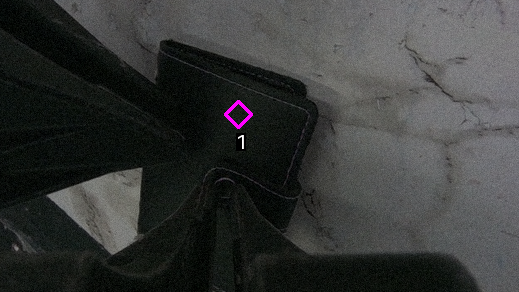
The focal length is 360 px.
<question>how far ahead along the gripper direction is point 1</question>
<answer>2.3 cm</answer>
